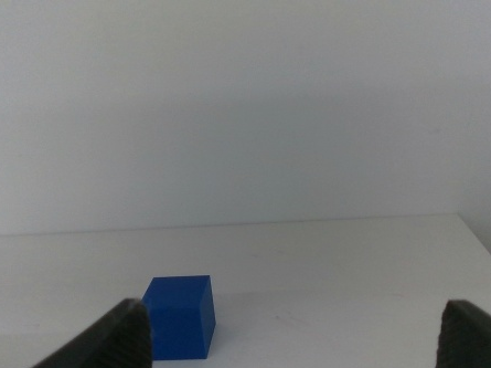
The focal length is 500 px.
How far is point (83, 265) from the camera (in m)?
0.595
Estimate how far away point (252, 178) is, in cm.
65.7
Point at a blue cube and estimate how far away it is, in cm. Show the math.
Position in the image: (181, 316)
Opposite edges: (177, 276), (182, 360)
Size in pixels = sqrt((182 - 177)**2 + (360 - 276)**2) = 84 px
Real size ~ 7.0 cm
Depth = focal length * real size / size in pixels = 500 * 7.0 / 84 = 41.7 cm
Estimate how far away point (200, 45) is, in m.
0.600
